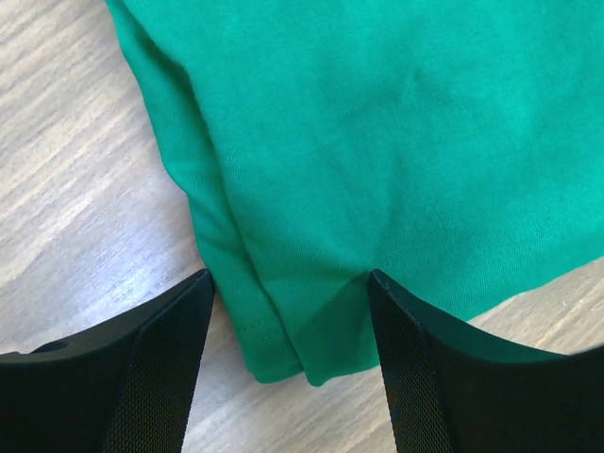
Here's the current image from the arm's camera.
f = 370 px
1. Depth reading at the spot at x=427, y=161 (centimeters)? Return JSON.
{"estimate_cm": 14.8}
2. Depth reading at the spot at x=260, y=242 (centimeters)? Return JSON.
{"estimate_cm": 14.0}
3. Depth reading at the spot at x=301, y=208 (centimeters)? Return JSON.
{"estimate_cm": 14.1}
4. Depth reading at the spot at x=524, y=168 (centimeters)? Return JSON.
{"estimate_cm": 15.5}
5. Depth reading at the spot at x=520, y=219 (centimeters)? Return JSON.
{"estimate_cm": 15.4}
6. Depth reading at the spot at x=260, y=126 (centimeters)? Return JSON.
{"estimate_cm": 13.8}
7. Between the spot at x=26, y=100 and the spot at x=301, y=208, what's the distance (centimeters)? Return JSON.
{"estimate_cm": 11.1}
